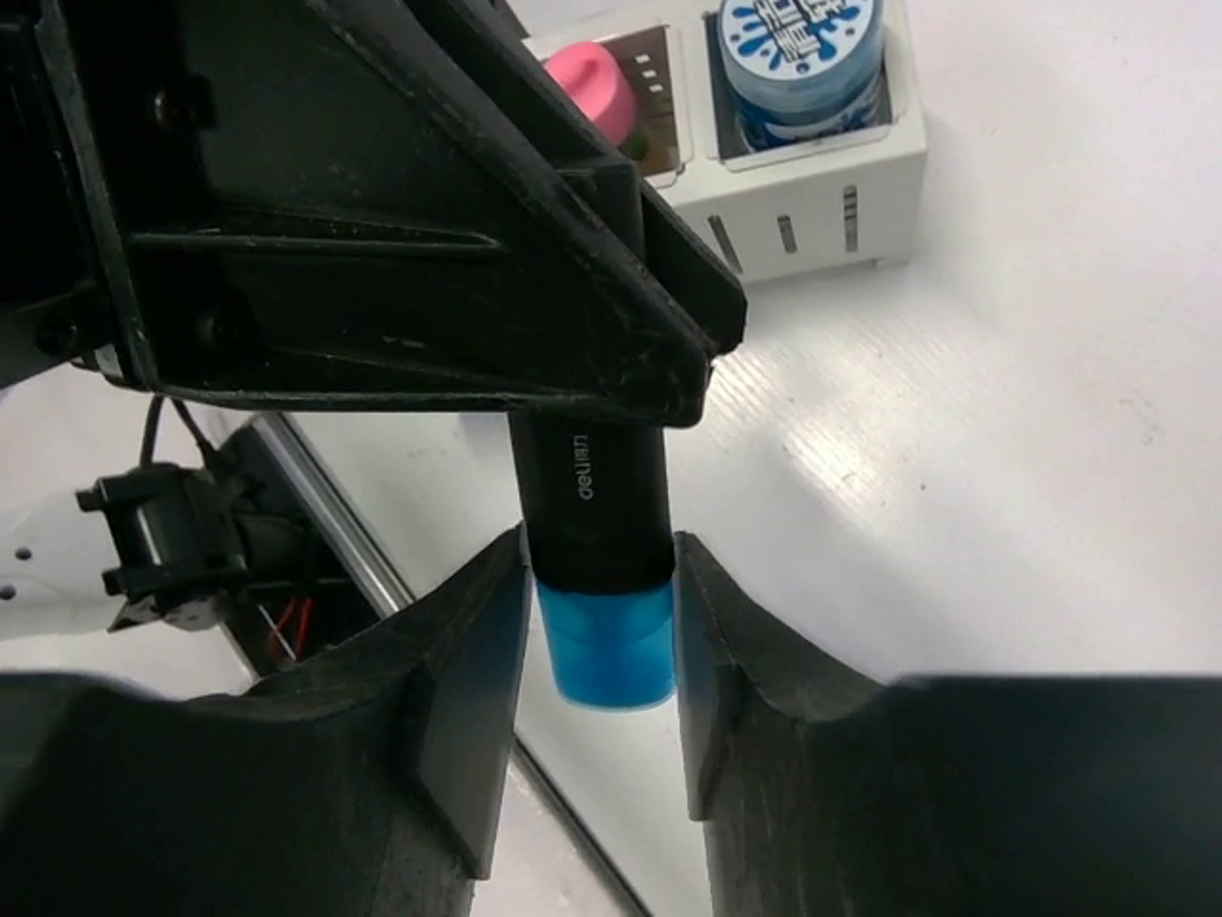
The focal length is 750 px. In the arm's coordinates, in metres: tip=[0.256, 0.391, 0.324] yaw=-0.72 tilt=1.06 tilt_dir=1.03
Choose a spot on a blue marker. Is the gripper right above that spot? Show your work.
Blue marker: at (596, 554)
Where the gripper would land: (598, 549)
Error right in the image ≈ 0.005 m
Error up in the image ≈ -0.001 m
Image right, in the arm's axes = (cos(yaw), sin(yaw)) = (cos(-0.72), sin(-0.72)) = (0.752, -0.659)
Image up, in the arm's axes = (-sin(yaw), cos(yaw)) = (0.659, 0.752)
Move = error right * image right + error up * image up = 0.005 * (0.752, -0.659) + (-0.001) * (0.659, 0.752) = (0.003, -0.004) m
Target = tip + move = (0.256, 0.391) + (0.003, -0.004) = (0.259, 0.387) m
Length of the move = sqrt(0.003^2 + (-0.004)^2) = 0.005 m
Lined up (within 0.02 m)? 0.005 < 0.02, so yes
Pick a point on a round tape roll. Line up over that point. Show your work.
Round tape roll: at (799, 58)
Where the gripper would land: (598, 549)
Error right in the image ≈ 0.034 m
Error up in the image ≈ 0.192 m
Image right, in the arm's axes = (cos(yaw), sin(yaw)) = (cos(-0.72), sin(-0.72)) = (0.752, -0.659)
Image up, in the arm's axes = (-sin(yaw), cos(yaw)) = (0.659, 0.752)
Move = error right * image right + error up * image up = 0.034 * (0.752, -0.659) + 0.192 * (0.659, 0.752) = (0.152, 0.122) m
Target = tip + move = (0.256, 0.391) + (0.152, 0.122) = (0.408, 0.513) m
Length of the move = sqrt(0.152^2 + 0.122^2) = 0.195 m
Lined up before the move (within 0.02 m)? 0.195 >= 0.02, so no
